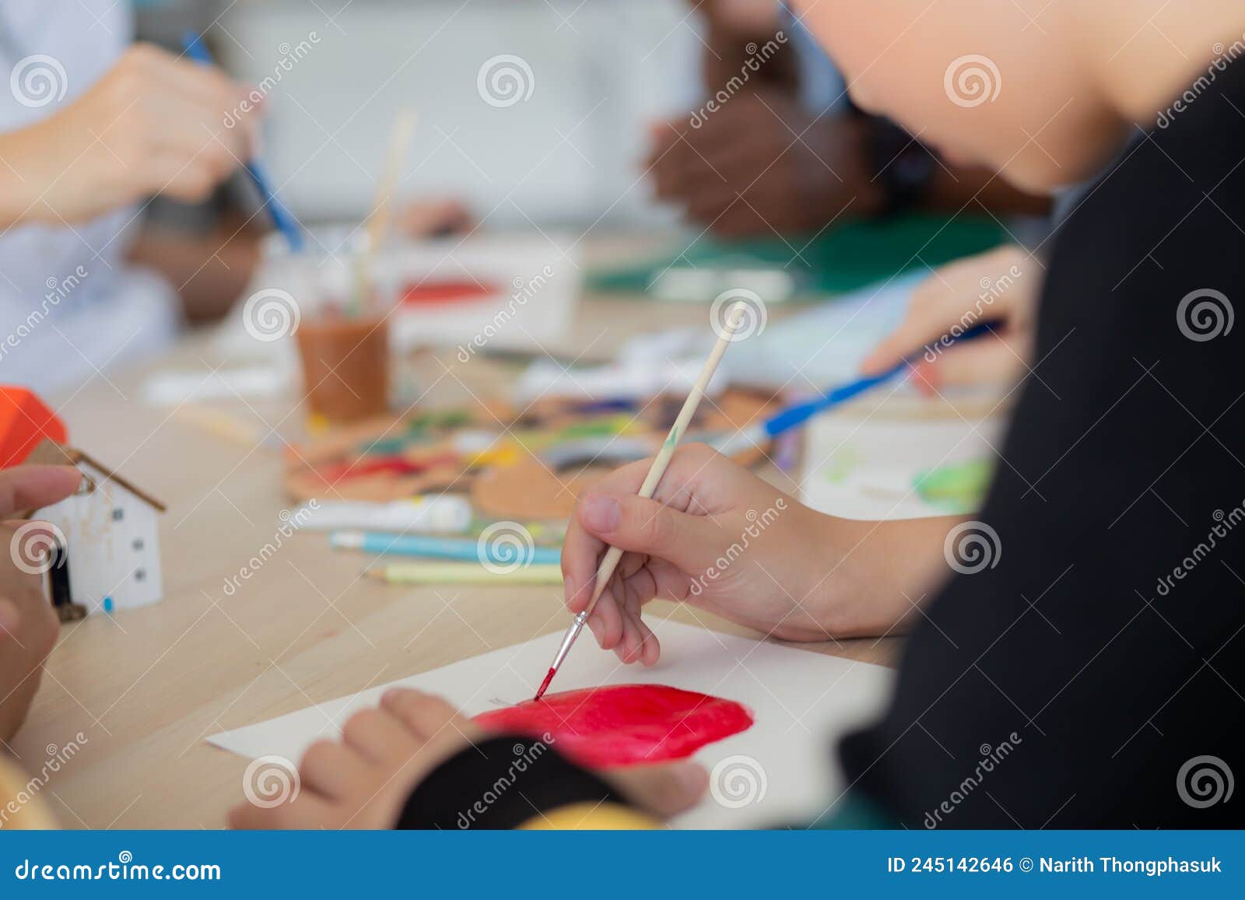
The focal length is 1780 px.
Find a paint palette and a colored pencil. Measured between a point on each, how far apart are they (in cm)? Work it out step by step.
Paint palette: at (502, 450), depth ≈ 99.8 cm
Colored pencil: at (441, 548), depth ≈ 86.1 cm
Difference in the image plane ≈ 5.2 cm
Depth difference = 99.8 - 86.1 = 13.7 cm
Total distance = sqrt(difference in the image plane^2 + depth difference^2) = sqrt(5.2^2 + 13.7^2) = 14.7 cm
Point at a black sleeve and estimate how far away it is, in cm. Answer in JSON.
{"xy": [499, 786], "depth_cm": 64.4}
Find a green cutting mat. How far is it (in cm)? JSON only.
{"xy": [823, 255], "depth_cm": 146.6}
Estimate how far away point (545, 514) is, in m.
0.90
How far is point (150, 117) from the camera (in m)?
1.03
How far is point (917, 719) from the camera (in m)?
0.62
